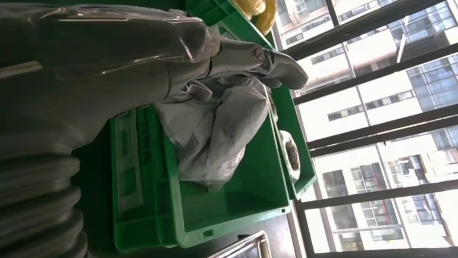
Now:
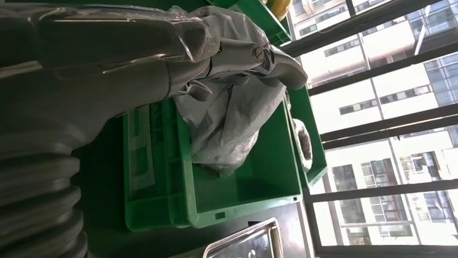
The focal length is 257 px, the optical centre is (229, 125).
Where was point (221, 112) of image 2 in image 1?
[206, 133]
